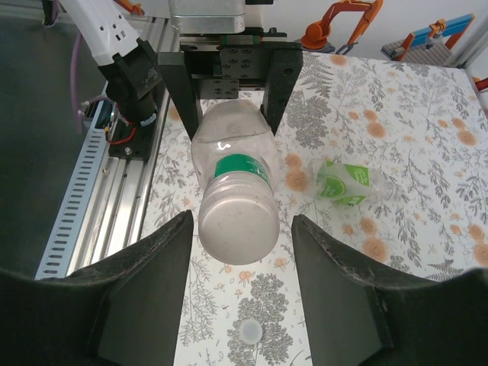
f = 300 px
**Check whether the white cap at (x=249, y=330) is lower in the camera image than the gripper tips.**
Yes.

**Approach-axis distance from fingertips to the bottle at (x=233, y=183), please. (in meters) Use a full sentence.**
The bottle at (x=233, y=183) lies ahead of the gripper tips, along the gripper axis, by 0.013m.

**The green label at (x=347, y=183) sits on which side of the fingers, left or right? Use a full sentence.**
To bring the tool in line with the green label at (x=347, y=183), nudge it right.

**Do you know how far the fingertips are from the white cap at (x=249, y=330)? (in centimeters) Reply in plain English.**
Straight-line range from the fingertips to the white cap at (x=249, y=330): 32.5cm.

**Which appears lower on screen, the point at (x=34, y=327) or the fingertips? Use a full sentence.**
In the image, the point at (x=34, y=327) appears lower than the fingertips.

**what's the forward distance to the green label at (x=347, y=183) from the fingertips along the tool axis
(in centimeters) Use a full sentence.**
The approach depth from the fingertips to the green label at (x=347, y=183) is about 22.9cm.

